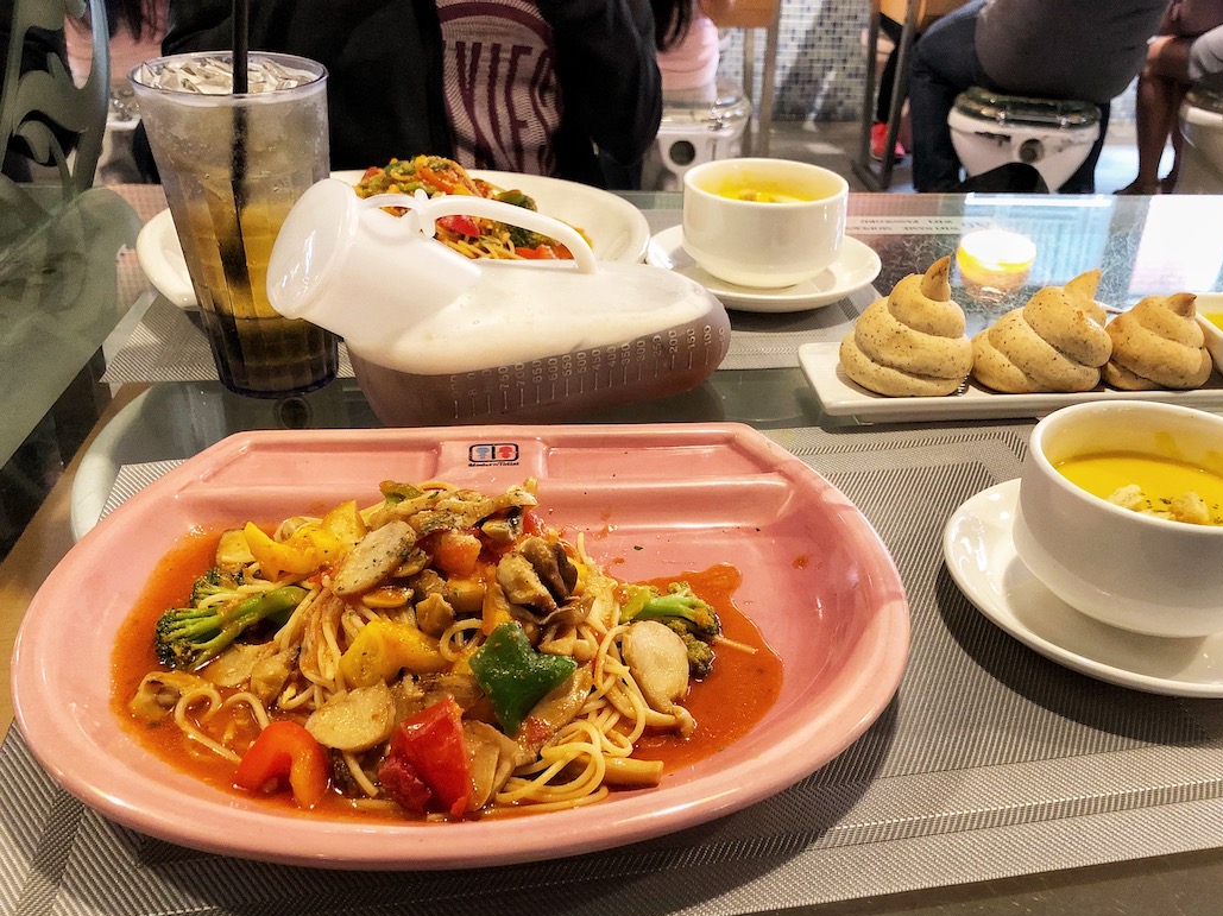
Measured from the camera, the tall drinking glass is 547 mm away.
Between the white rectangular serving plate near (1025, 406) and the stir fry dish near (429, 663), the one that lies farther from the camera is the white rectangular serving plate.
The white oval plate near (549, 197) has a depth from the camera of 764 mm.
The distance from the camera to the white saucer near (1146, 656) is 450 mm.
Seen from the camera, the small white soup cup near (1157, 547) lies at a depth of 417 mm.
The point at (731, 244) sits 679 mm from the camera.
